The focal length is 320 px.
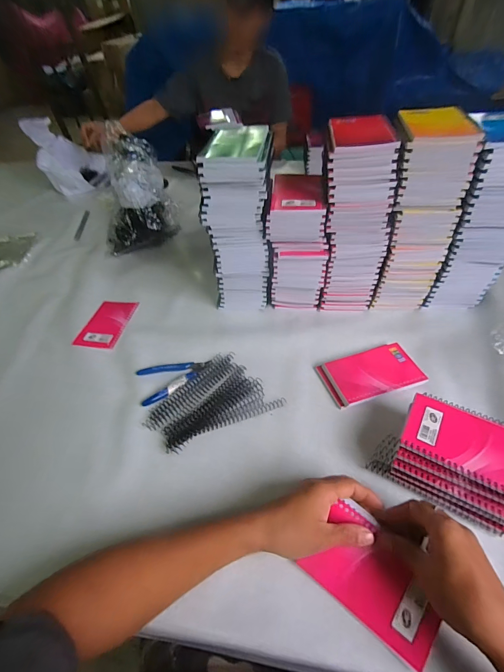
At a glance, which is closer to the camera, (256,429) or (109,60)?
(256,429)

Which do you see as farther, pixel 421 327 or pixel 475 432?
pixel 421 327

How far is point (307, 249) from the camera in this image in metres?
0.524

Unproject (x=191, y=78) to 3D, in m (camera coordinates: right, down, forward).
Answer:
(-0.205, -0.882, 1.110)

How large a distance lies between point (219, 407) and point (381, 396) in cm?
23.5

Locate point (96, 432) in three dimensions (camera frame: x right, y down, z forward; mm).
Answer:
(-227, 141, 475)

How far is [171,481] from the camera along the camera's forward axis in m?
0.418

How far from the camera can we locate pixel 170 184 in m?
1.057

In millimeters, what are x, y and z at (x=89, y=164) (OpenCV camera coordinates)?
(-572, -604, 1140)

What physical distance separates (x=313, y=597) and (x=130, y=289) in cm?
62.2

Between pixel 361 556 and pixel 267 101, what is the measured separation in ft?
4.648

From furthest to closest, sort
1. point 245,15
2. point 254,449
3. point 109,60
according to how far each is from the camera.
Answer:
point 109,60, point 245,15, point 254,449

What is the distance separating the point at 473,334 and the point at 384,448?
0.980 feet

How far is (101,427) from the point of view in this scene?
1.570 feet

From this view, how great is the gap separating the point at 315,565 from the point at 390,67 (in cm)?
216.9

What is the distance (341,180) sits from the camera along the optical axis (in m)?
0.446

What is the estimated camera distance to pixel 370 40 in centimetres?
159.0

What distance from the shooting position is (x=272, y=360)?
0.537 meters

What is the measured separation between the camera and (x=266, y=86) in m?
1.183

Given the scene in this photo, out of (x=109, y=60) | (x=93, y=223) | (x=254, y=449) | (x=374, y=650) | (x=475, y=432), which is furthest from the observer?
(x=109, y=60)

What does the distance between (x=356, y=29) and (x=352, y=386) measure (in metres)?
1.922

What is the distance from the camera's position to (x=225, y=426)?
464mm

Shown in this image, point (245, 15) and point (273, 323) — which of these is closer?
point (273, 323)
